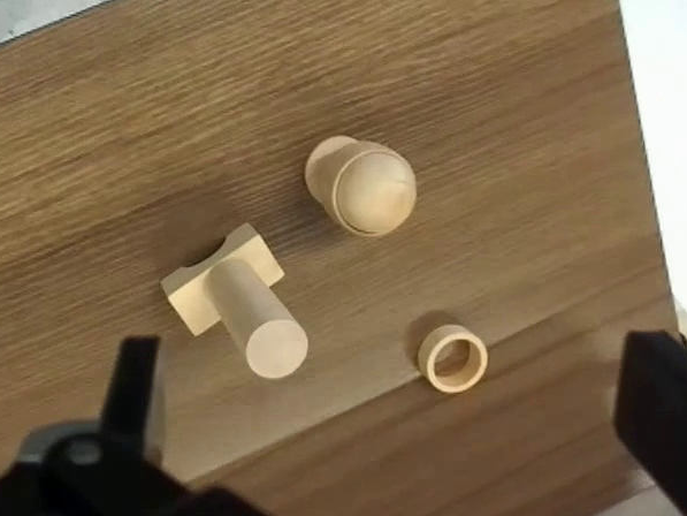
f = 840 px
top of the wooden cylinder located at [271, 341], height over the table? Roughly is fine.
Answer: 12 centimeters.
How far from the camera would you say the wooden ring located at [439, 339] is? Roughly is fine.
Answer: 53 centimeters.
